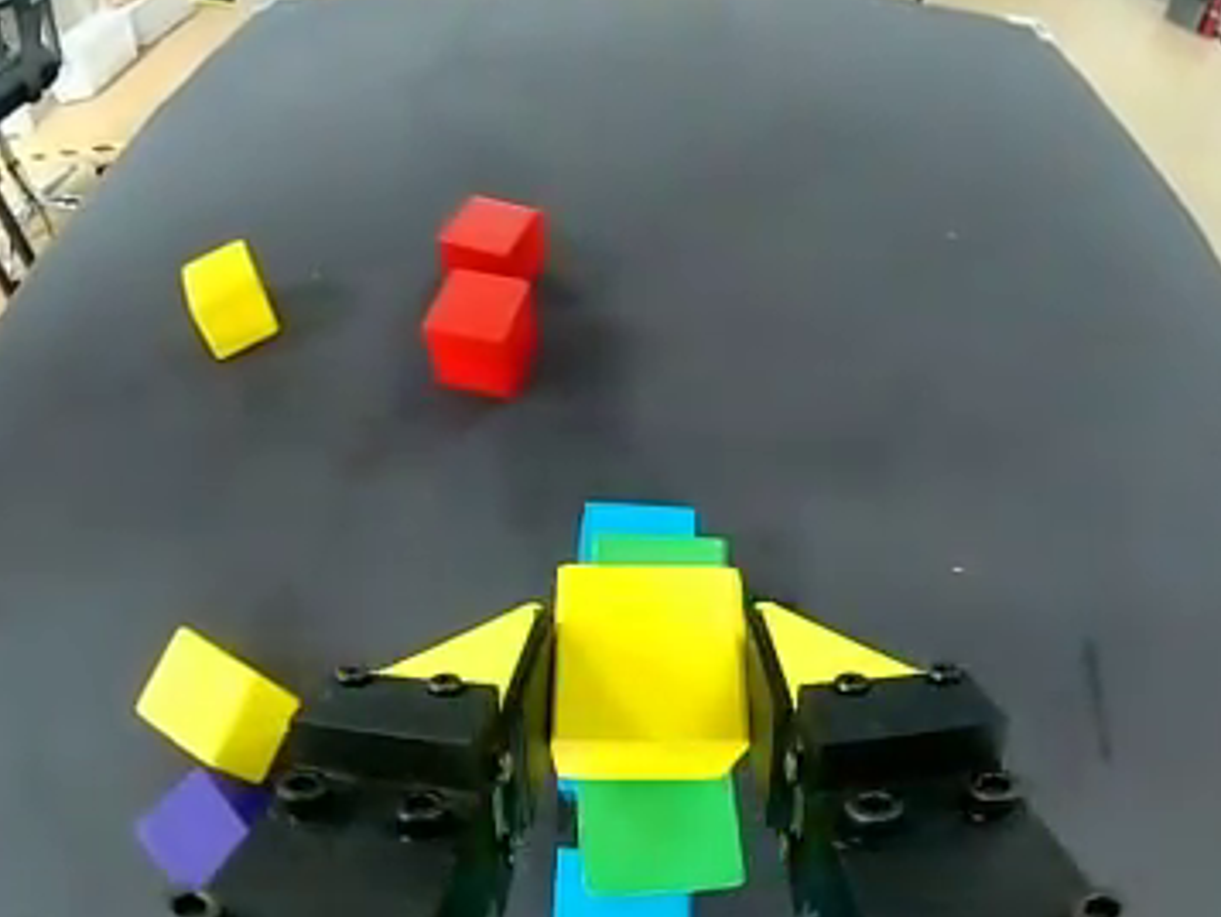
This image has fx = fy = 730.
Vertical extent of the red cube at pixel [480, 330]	3 centimeters
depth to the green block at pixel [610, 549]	16 centimeters
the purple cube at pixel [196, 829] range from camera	12 centimeters
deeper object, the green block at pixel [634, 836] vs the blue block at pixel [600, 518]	the blue block
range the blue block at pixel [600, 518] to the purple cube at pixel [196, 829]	14 centimeters
